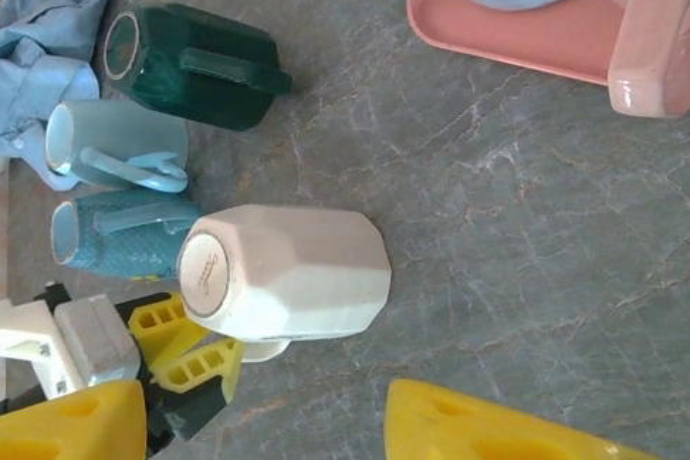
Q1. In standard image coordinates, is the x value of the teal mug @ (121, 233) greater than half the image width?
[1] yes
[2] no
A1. [2]

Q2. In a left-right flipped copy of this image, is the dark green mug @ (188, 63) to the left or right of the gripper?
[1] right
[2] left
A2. [1]

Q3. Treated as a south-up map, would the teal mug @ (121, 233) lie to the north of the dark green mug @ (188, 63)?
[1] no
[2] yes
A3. [2]

